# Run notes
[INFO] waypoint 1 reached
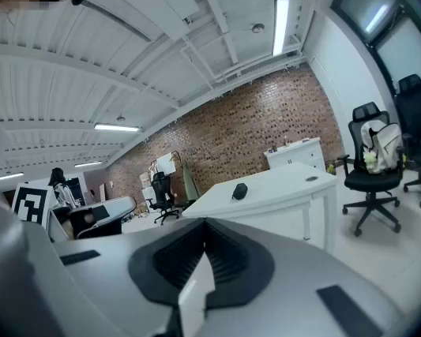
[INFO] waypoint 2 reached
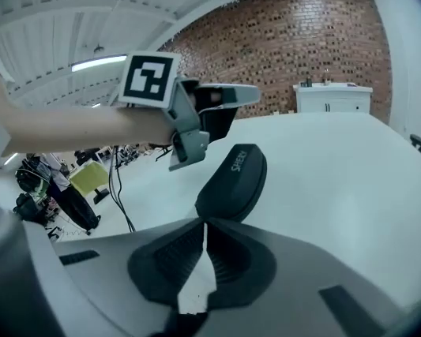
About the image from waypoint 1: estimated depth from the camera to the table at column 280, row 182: 0.64 m
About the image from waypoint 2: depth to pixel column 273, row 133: 0.36 m
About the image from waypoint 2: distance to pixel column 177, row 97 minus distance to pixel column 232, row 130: -0.37 m
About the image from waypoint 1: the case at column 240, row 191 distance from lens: 0.65 m
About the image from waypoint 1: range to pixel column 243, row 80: 2.19 m
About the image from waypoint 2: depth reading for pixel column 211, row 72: 1.76 m
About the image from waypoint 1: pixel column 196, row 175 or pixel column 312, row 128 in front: pixel column 312, row 128
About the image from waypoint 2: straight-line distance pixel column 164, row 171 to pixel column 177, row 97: 0.30 m
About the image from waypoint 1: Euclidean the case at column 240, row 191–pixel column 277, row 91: 2.60 m
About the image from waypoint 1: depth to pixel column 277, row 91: 2.09 m
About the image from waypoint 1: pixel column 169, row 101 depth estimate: 2.59 m
